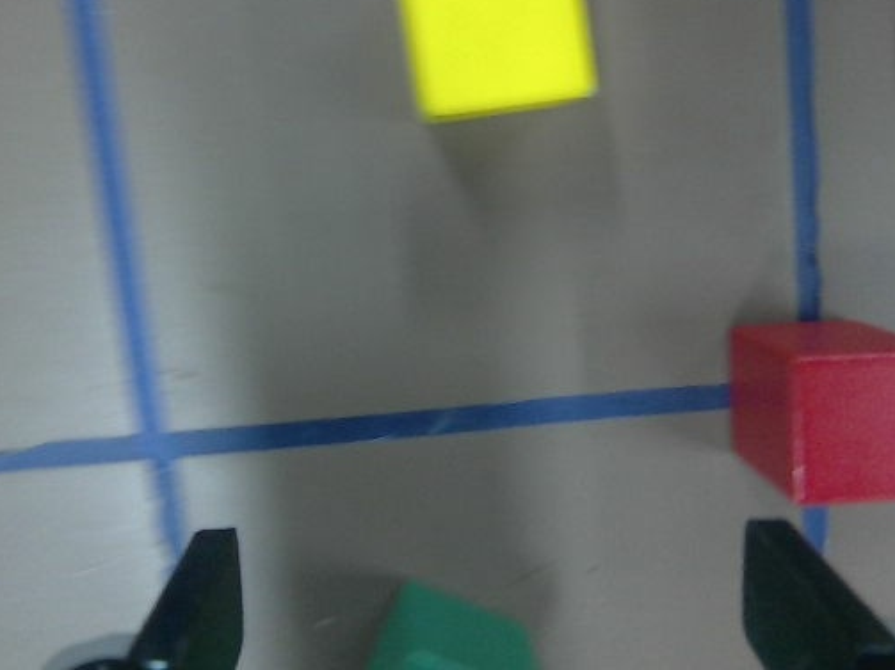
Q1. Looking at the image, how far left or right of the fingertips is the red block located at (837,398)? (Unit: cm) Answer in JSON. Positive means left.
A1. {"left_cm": -14.1}

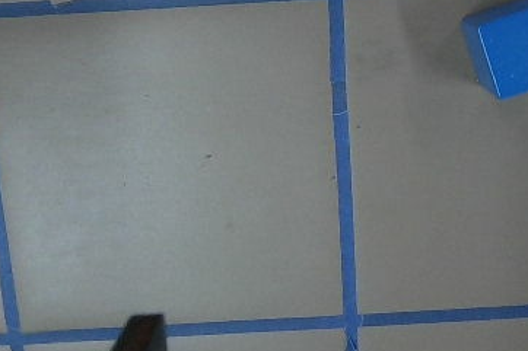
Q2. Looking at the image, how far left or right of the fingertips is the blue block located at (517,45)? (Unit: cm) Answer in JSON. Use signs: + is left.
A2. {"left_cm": -10.8}

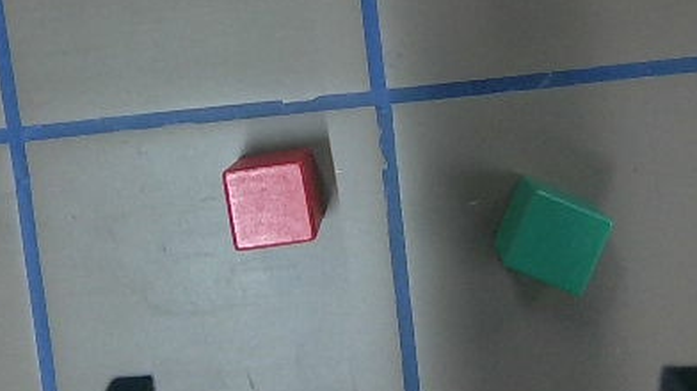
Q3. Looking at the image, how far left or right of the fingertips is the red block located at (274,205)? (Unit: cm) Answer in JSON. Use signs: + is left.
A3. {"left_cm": 4.9}

